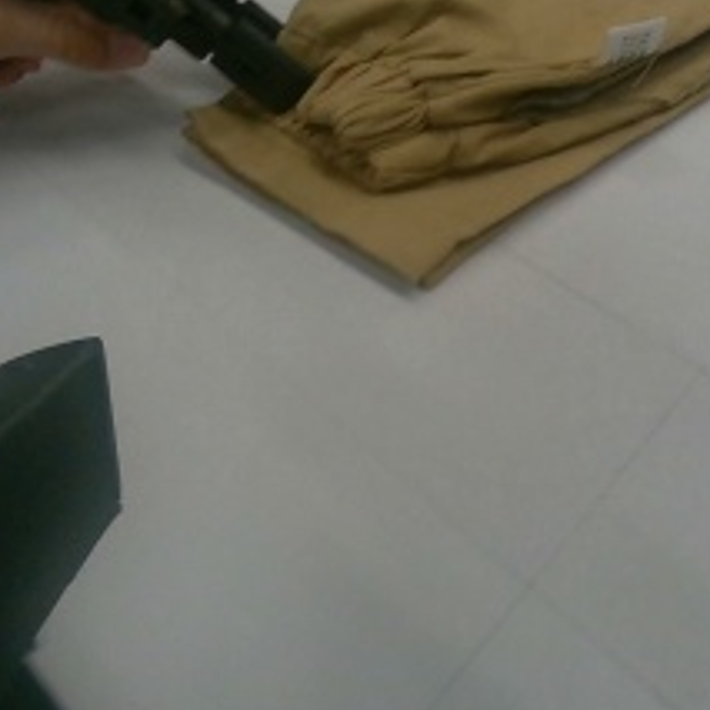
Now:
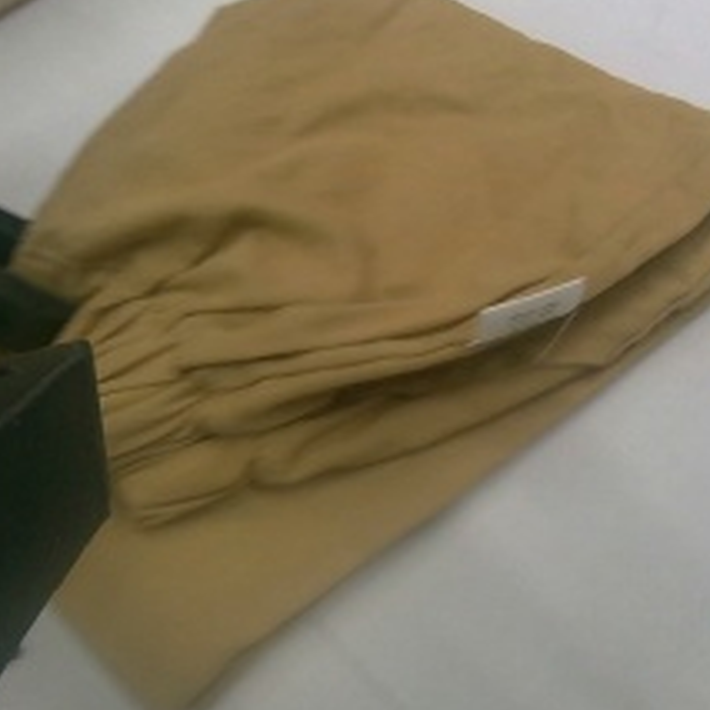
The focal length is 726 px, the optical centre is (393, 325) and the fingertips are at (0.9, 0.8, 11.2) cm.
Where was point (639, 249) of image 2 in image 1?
[693, 26]
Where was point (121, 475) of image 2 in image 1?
[372, 151]
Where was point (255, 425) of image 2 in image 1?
[462, 115]
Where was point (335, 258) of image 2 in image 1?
[497, 32]
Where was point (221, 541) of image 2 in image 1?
[433, 197]
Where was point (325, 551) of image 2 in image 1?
[502, 200]
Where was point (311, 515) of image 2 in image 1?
[490, 183]
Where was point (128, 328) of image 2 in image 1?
[367, 70]
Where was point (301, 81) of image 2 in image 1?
out of view
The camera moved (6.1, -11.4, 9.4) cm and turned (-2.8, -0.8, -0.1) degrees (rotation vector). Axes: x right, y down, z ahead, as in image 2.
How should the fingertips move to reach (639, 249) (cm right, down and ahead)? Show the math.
In image 1: (693, 26)
Lens distortion: small
Without the rotation = (693, 26) rotated by (2.8, 0.8, 0.1) degrees = (712, -18)
Shift in y = -18 − 249 = -267 px
Pixels from centre = -18 − 325 = -343 px
Depth = (focal length × move down − pixels from centre × move ahead) / shift = (726 × (-11.4) − (-343) × 9.4) / (-267) = (-8276.4 − (-3224.2)) / (-267) = -5052.2 / (-267) = 18.9 cm
Right of the camera = (x − centre x) × depth / focal length = (639 − 393) × 18.9 / 726 = 6.4 cm
Down from the camera = (y − centre y) × depth / focal length = (249 − 325) × 18.9 / 726 = -2.0 cm
Offset = (right, down, depth) − fingertips = (6.4, -2.0, 18.9) − (0.9, 0.8, 11.2) = (5.5, -2.8, 7.7) cm
Would closing now pinch that exact spot? no
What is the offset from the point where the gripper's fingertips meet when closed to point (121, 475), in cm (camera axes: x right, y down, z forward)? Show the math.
In image 1: (372, 151)
Lens distortion: small
Without the rotation = (372, 151) rotated by (2.8, 0.8, 0.1) degrees = (382, 113)
Shift in y = 113 − 475 = -362 px
Pixels from centre = 113 − 325 = -212 px
Depth = (focal length × move down − pixels from centre × move ahead) / shift = (726 × (-11.4) − (-212) × 9.4) / (-362) = (-8276.4 − (-1992.8)) / (-362) = -6283.6 / (-362) = 17.4 cm
Right of the camera = (x − centre x) × depth / focal length = (121 − 393) × 17.4 / 726 = -6.5 cm
Down from the camera = (y − centre y) × depth / focal length = (475 − 325) × 17.4 / 726 = 3.6 cm
Offset = (right, down, depth) − fingertips = (-6.5, 3.6, 17.4) − (0.9, 0.8, 11.2) = (-7.4, 2.8, 6.2) cm
Would closing now pinch that exact spot? no
